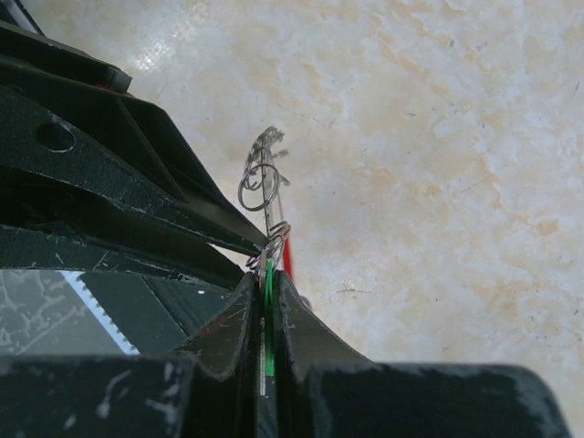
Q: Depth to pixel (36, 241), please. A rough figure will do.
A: 0.12 metres, roughly.
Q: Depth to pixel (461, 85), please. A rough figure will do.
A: 0.35 metres, roughly.
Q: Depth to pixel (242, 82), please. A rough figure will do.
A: 0.36 metres, roughly.
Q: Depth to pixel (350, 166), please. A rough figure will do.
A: 0.37 metres, roughly.
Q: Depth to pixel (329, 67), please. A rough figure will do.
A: 0.35 metres, roughly.
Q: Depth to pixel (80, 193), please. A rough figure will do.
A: 0.14 metres, roughly.
